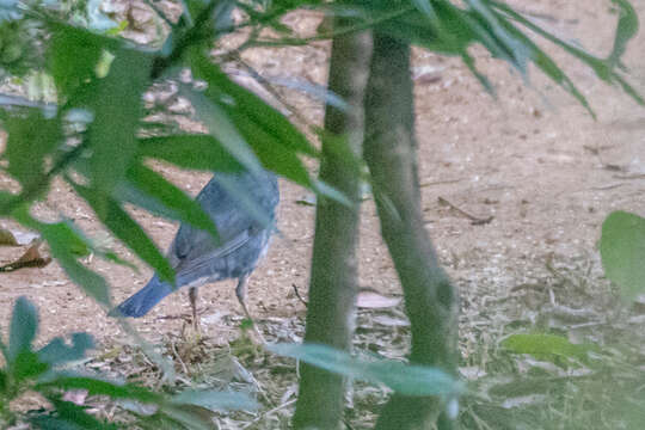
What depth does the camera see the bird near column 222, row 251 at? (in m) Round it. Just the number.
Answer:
1.3
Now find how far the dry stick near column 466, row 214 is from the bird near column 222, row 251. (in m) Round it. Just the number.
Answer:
0.4
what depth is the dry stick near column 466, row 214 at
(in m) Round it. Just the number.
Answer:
1.6
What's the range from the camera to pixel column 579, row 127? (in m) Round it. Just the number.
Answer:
1.9
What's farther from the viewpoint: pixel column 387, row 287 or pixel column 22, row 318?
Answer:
pixel column 387, row 287
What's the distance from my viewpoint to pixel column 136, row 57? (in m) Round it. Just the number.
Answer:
0.7
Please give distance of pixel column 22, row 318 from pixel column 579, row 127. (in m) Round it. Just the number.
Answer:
1.2
